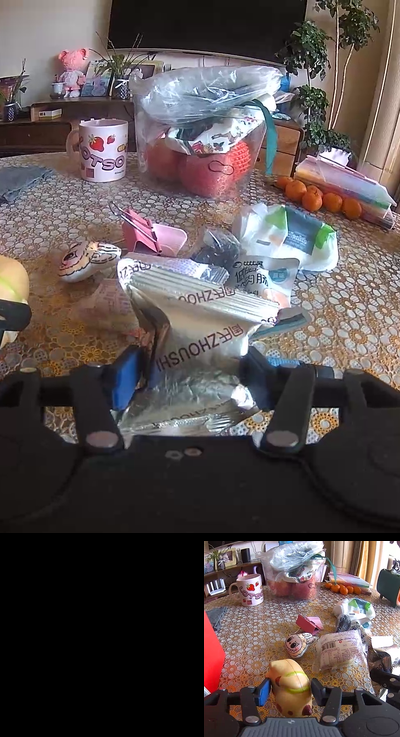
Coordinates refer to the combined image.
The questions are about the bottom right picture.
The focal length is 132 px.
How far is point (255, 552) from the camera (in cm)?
141.2
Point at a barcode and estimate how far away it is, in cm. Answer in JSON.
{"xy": [328, 645], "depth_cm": 20.9}
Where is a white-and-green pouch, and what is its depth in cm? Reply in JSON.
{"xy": [355, 607], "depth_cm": 30.0}
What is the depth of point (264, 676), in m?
0.213
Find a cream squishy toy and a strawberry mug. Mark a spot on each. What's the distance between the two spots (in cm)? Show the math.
Cream squishy toy: pixel (292, 686), depth ≈ 12.4 cm
Strawberry mug: pixel (250, 590), depth ≈ 35.6 cm
Gap in the image plane ≈ 24.7 cm
Depth gap = 35.6 - 12.4 = 23.2 cm
Distance = √(gap in the image plane² + depth gap²) = √(24.7² + 23.2²) = 33.9 cm
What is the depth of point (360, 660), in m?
0.190
